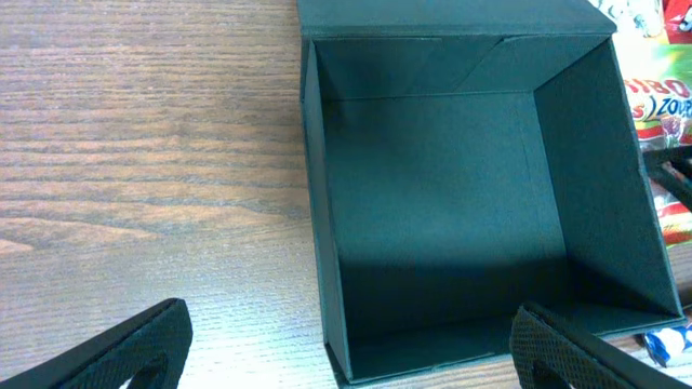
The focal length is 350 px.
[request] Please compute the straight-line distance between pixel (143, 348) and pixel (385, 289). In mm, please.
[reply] 192 mm.
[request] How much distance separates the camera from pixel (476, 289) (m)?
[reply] 0.261 m.
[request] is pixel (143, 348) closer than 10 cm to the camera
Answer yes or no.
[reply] Yes.
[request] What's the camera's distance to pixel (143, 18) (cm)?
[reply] 25.7 cm.
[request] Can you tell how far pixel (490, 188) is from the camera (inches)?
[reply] 10.8 in.
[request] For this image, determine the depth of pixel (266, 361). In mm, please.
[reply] 232 mm.
